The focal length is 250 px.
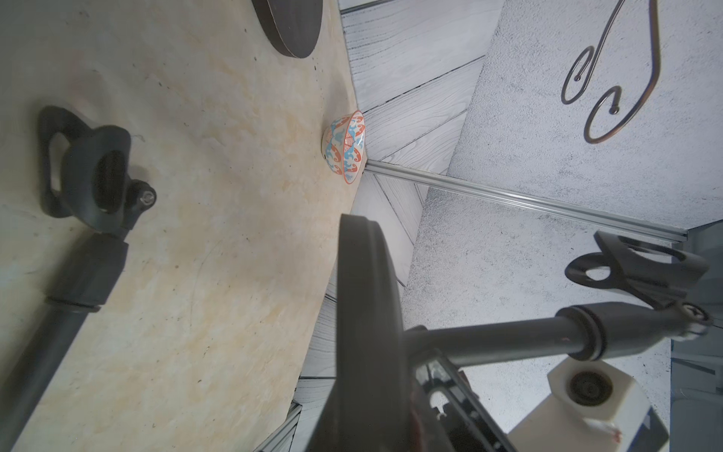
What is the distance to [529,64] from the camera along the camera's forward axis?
1.472 ft

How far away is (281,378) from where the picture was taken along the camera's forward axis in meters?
0.530

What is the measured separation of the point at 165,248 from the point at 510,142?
2.282 ft

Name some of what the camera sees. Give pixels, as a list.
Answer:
- mic clip (641, 266)
- patterned bowl (347, 147)

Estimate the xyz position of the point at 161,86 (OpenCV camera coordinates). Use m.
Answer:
(-0.153, -0.105, 0.186)

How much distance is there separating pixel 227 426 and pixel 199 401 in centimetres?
10.5

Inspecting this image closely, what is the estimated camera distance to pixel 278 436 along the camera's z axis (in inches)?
23.20

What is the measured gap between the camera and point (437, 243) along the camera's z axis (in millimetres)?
798

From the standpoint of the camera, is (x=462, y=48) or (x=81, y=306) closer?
(x=81, y=306)

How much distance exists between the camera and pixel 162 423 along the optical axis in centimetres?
25.8

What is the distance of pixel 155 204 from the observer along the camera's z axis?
202 mm

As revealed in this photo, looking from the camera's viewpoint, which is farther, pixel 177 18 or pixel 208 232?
pixel 208 232

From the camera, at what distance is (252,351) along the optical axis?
394 mm

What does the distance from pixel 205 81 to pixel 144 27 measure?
0.050 m

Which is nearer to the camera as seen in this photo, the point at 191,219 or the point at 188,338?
the point at 191,219

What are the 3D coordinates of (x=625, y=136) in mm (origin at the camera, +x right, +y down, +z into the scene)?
(523, -199, 518)

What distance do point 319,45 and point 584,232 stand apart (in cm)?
86.5

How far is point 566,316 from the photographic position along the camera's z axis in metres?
0.142
